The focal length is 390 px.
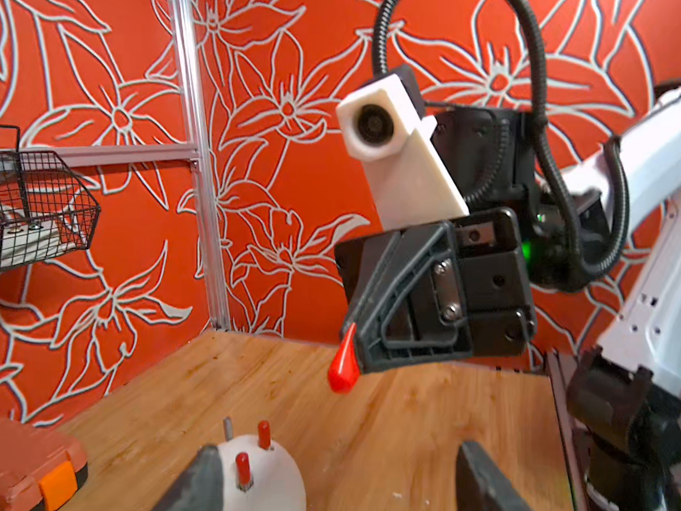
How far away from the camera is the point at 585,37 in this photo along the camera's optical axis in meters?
0.60

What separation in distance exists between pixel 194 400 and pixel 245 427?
0.12 m

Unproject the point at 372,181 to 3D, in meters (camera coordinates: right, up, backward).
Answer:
(0.019, 0.041, -0.227)

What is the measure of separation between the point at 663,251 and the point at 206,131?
865 mm

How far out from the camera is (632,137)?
12.32 inches

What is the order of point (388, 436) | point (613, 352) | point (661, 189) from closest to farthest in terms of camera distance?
point (661, 189) < point (613, 352) < point (388, 436)

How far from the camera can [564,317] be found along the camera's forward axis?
0.71 meters

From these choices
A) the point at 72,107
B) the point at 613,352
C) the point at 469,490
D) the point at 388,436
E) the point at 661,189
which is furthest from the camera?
the point at 72,107

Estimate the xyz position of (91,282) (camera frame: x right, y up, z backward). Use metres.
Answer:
(-0.457, -0.045, -0.706)

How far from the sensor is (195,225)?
946 mm

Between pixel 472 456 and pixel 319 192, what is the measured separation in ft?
2.50

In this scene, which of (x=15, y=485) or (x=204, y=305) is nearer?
(x=15, y=485)

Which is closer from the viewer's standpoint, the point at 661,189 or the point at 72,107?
the point at 661,189

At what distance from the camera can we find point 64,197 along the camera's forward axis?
0.63 meters

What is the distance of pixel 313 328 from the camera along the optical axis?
3.012 feet

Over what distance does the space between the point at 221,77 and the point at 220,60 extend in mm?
34

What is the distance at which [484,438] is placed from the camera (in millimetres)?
528

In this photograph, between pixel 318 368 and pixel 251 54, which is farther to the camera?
pixel 251 54

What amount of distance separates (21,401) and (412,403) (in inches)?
23.95

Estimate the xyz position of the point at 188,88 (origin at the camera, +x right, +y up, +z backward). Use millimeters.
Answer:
(-353, 363, -883)

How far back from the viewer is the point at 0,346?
578 mm

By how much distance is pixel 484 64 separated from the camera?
65.4 centimetres

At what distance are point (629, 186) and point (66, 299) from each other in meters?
0.79
